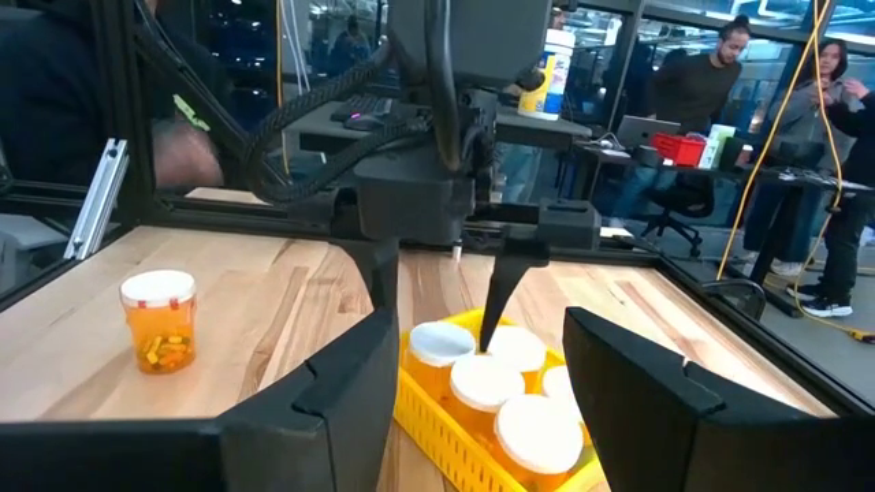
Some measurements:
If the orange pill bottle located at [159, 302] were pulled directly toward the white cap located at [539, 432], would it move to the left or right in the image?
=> right
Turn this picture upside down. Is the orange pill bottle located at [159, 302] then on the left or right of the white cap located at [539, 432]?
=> right
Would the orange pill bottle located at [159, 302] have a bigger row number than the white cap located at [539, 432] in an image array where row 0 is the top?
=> no
